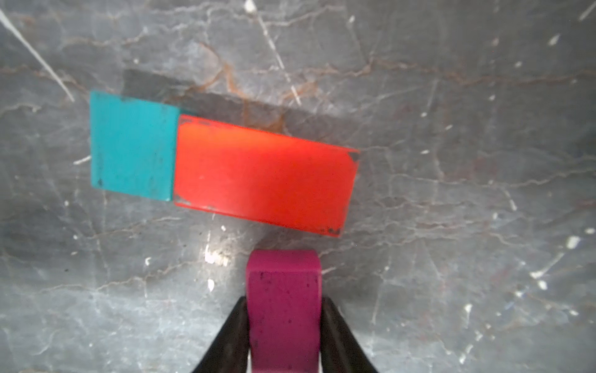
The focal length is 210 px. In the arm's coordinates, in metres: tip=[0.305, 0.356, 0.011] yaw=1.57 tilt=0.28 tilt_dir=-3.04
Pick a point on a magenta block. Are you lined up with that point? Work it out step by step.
Magenta block: at (284, 306)
Spot straight below the gripper: (288, 306)
Gap right in the picture ≈ -0.002 m
Gap up in the picture ≈ 0.011 m
Picture right, in the arm's axes = (cos(yaw), sin(yaw)) = (cos(1.57), sin(1.57)) = (0.001, 1.000)
Picture up, in the arm's axes = (-sin(yaw), cos(yaw)) = (-1.000, 0.001)
Move = gap right × picture right + gap up × picture up = -0.002 × (0.001, 1.000) + 0.011 × (-1.000, 0.001) = (-0.011, -0.002) m
Goal = tip + move = (0.305, 0.356) + (-0.011, -0.002) = (0.294, 0.354) m
Length of the move = √((-0.011)² + (-0.002)²) = 0.011 m
Lined up (within 0.02 m)? 0.011 < 0.02, so yes
